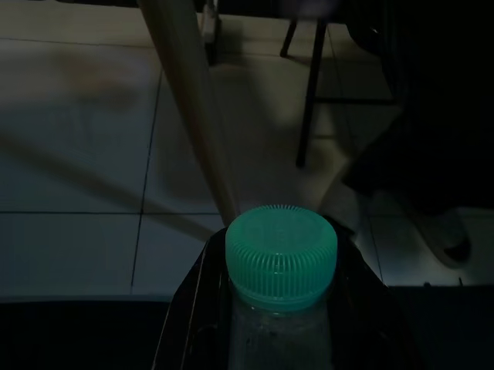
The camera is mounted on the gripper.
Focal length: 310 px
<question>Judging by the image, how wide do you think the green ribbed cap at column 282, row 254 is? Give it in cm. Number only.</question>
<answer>2.5</answer>
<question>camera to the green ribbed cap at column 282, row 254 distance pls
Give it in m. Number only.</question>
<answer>0.064</answer>
